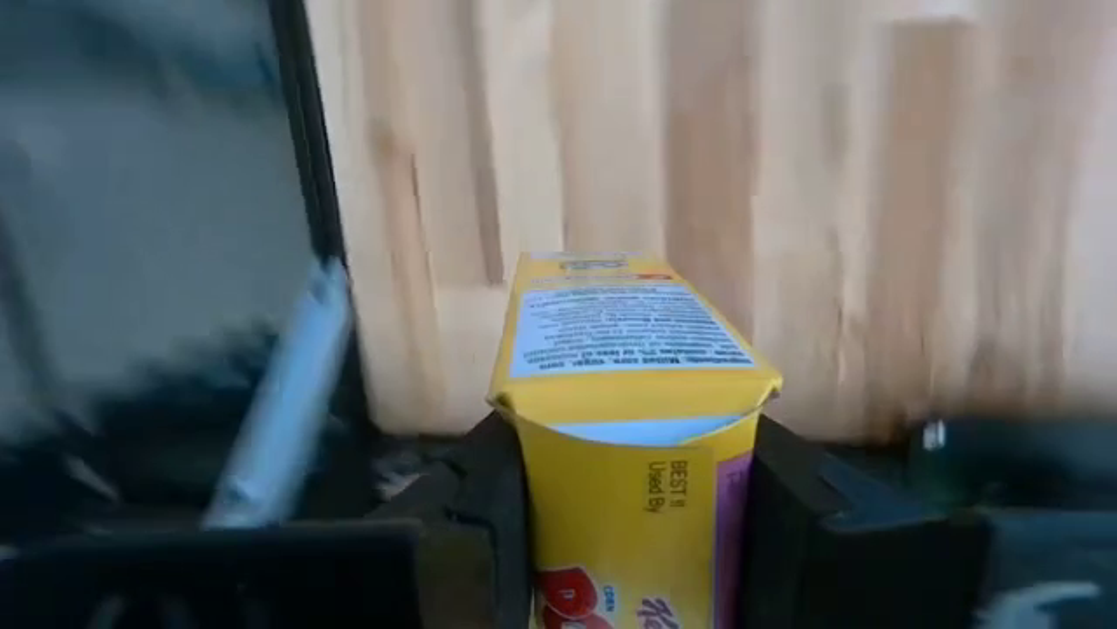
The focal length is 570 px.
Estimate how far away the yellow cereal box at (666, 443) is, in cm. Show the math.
Real span ≈ 3.2 cm
Edge pixels: (518, 440), (754, 445)
Span in the image = √((754 − 518)² + (445 − 440)²) = 236 px
Depth = focal length × real span / span in the image = 570 × 3.2 / 236 = 7.7 cm
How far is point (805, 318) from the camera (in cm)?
28.9
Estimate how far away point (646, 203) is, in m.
0.29
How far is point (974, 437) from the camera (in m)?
0.28
